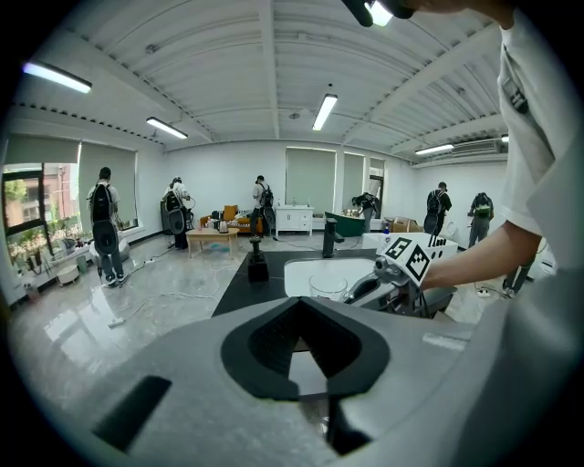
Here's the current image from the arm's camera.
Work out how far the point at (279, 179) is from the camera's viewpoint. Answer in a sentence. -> From the viewpoint of this photo, the point at (279, 179) is 3.9 m away.
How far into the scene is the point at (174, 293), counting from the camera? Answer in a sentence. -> The camera's distance to the point at (174, 293) comes out to 1.3 m.
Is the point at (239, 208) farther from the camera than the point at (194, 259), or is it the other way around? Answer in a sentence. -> Of the point at (239, 208) and the point at (194, 259), the more distant from the viewpoint is the point at (239, 208).
